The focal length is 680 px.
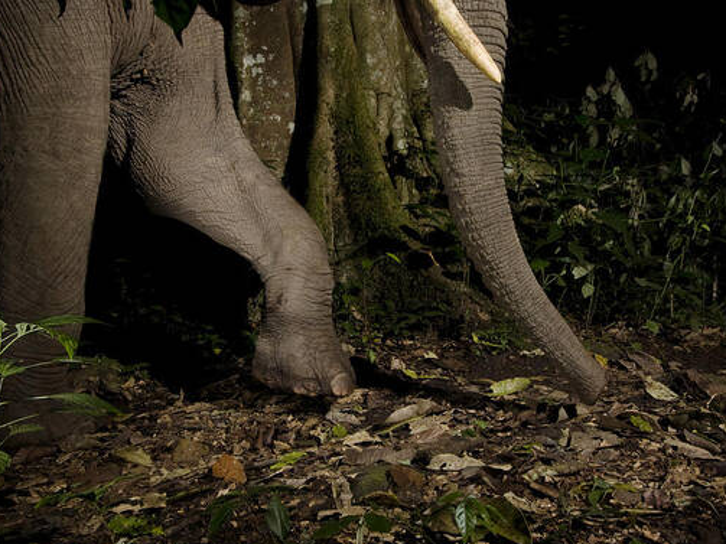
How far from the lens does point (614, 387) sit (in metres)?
2.69

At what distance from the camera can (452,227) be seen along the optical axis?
139 inches

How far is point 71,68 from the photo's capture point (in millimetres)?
2072

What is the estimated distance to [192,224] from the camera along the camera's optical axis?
2.74 meters

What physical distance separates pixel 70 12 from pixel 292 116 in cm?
159

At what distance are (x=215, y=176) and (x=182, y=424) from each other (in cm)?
98

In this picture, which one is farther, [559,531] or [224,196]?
[224,196]

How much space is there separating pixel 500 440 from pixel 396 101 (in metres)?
2.13

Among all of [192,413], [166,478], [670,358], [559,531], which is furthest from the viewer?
[670,358]

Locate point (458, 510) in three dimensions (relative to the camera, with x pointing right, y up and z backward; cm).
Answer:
(21, -52, -149)

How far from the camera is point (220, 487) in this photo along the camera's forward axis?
1.91 meters

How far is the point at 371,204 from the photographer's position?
3538 mm

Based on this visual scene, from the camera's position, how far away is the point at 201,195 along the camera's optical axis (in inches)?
106

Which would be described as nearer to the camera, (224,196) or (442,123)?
(442,123)

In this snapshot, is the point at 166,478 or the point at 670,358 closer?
the point at 166,478

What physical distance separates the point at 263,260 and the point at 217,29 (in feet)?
3.15

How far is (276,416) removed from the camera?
7.98 feet

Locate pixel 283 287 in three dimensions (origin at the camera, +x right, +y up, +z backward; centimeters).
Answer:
(-31, -6, -267)

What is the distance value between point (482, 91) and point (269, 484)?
1.35 metres

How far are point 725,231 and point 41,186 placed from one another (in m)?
3.51

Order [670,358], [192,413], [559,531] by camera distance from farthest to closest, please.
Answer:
[670,358]
[192,413]
[559,531]

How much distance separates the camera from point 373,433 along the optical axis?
2247 mm

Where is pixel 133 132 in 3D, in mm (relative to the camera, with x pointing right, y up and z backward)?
(-928, 566, -2705)
